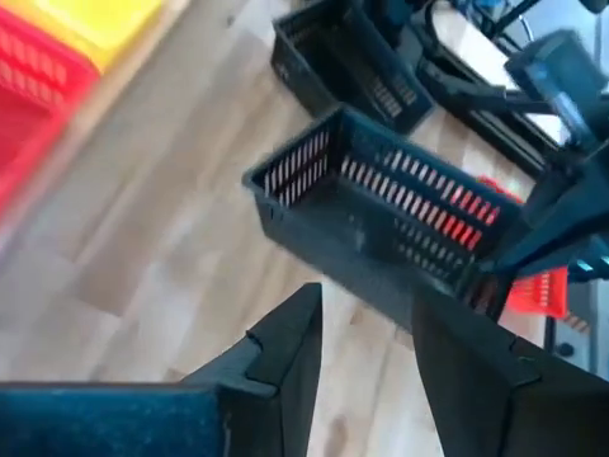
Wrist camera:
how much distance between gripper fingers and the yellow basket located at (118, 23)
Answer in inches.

13.4 inches.

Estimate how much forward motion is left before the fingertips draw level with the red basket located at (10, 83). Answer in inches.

7.0 inches.

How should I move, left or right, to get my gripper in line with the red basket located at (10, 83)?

Left.

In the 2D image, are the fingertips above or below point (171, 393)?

Above.

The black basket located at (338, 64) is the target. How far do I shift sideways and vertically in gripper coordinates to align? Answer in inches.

Left 0.4 inches; up 2.9 inches.

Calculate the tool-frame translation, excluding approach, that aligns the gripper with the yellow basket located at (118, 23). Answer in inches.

Left 7.3 inches; up 4.0 inches.

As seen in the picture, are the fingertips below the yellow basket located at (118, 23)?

Yes.

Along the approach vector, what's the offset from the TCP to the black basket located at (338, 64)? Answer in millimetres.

377 millimetres.

